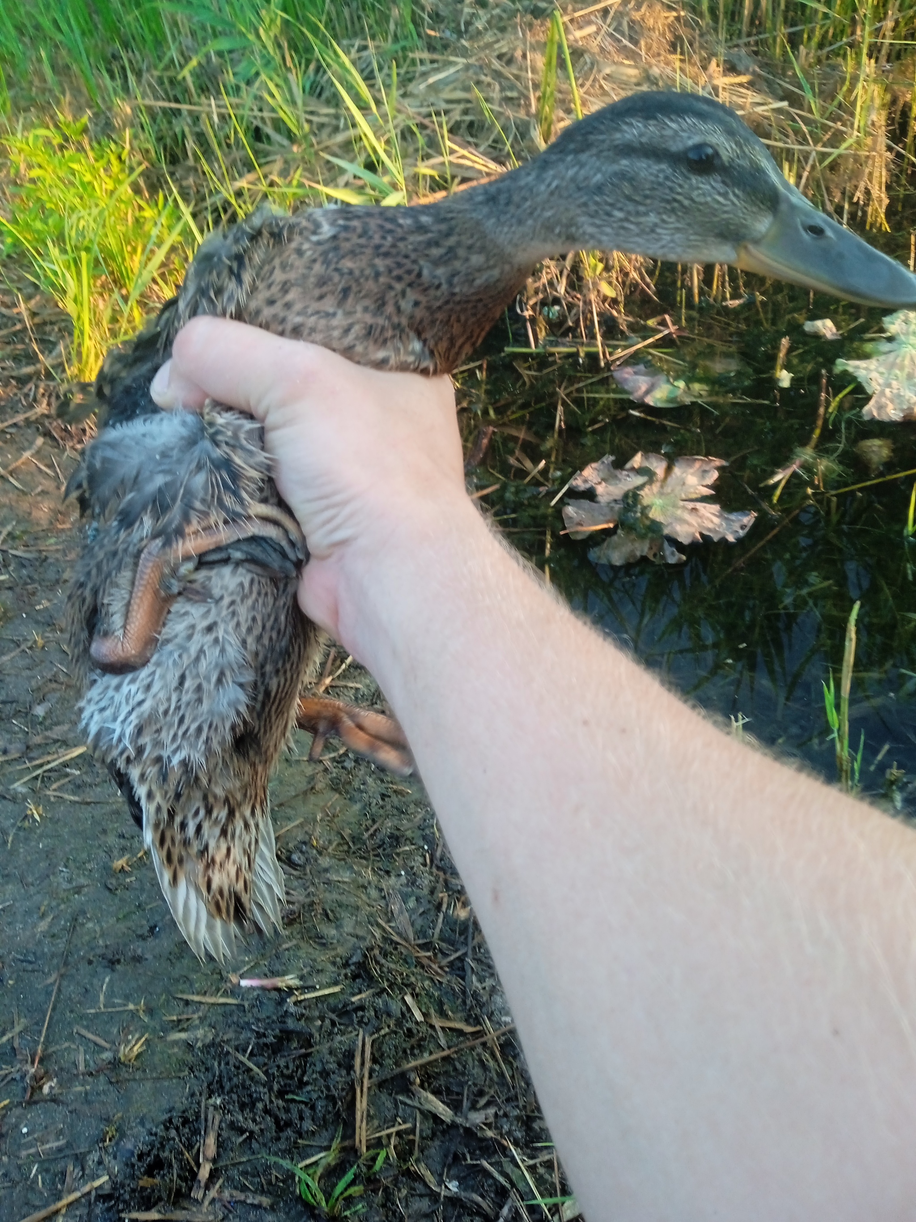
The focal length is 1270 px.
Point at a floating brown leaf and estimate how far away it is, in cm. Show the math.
Position in the image: (651, 507)
Edges: (563, 510), (751, 512)
Apparent size = √((751 - 563)² + (512 - 510)²) = 188 px
Actual size ≈ 16.0 cm
Depth = focal length × actual size / apparent size = 1270 × 16.0 / 188 = 108.1 cm
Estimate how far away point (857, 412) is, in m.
1.123
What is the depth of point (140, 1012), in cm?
84.1
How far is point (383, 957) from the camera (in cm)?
86.7
